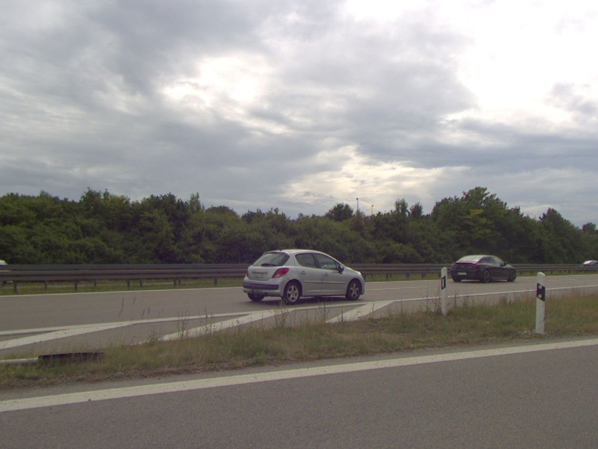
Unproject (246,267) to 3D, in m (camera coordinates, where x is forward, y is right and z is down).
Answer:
(12.96, -1.35, 1.04)

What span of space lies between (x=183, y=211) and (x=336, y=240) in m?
18.0

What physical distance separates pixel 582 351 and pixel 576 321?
3575mm

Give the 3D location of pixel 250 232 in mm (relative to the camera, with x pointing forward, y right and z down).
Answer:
(47409, -4490, 714)

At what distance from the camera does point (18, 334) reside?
25.2 ft

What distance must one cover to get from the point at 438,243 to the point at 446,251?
7.45 feet

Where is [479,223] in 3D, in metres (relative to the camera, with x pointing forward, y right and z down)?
(79.40, 26.81, -0.14)

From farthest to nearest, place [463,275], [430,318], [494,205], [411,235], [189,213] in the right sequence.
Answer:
[494,205]
[411,235]
[189,213]
[463,275]
[430,318]

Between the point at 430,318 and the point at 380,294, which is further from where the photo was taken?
the point at 380,294

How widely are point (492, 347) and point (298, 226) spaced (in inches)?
1941

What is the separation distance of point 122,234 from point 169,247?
436cm

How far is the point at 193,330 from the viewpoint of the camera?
833cm

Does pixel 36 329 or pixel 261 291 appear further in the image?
pixel 261 291

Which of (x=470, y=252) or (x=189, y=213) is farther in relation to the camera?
(x=470, y=252)

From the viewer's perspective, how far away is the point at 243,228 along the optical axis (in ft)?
154

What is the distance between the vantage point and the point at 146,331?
8360 millimetres

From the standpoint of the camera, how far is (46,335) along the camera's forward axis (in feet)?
25.3

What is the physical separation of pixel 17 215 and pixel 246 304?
30252 mm

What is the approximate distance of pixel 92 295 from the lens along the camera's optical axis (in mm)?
14570

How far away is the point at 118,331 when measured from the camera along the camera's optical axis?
8343mm

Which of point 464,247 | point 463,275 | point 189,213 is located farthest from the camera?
point 464,247

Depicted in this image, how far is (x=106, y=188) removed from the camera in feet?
144

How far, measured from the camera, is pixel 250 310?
37.4 ft
